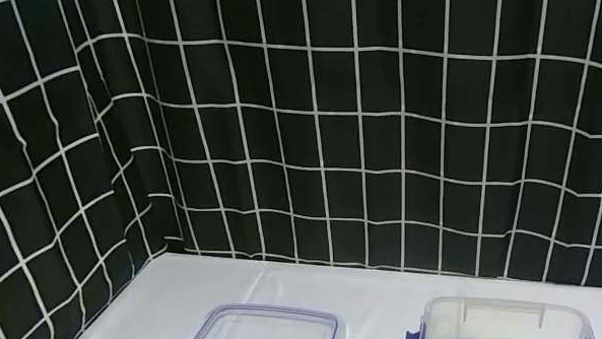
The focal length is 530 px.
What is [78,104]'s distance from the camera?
0.621 meters

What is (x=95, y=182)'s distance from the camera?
0.675m

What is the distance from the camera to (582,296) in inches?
25.02

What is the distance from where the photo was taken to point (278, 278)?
74.7 centimetres

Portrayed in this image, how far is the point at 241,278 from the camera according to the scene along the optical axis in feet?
2.489

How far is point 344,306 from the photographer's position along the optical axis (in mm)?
676

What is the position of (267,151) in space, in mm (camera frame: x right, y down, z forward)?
(-40, -24, 709)

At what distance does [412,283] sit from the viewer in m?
0.715

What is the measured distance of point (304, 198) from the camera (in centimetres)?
72.5

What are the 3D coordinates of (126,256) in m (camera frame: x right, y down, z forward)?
(-0.227, 0.131, 0.750)

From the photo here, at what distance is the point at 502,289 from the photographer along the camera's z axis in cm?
68.3
